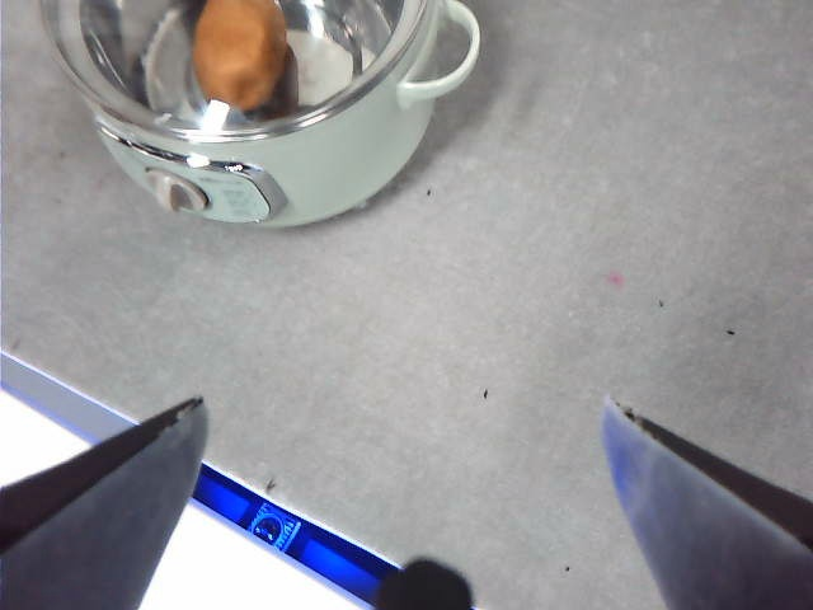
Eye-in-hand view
1. On which side of the orange-brown potato, left or right as the camera sees it, should a brace go so it doesn't tip when the gripper pushes it sideways?
Left
2. If the orange-brown potato were removed, would the number of items to the right of the gripper, from the camera's view, go down?
No
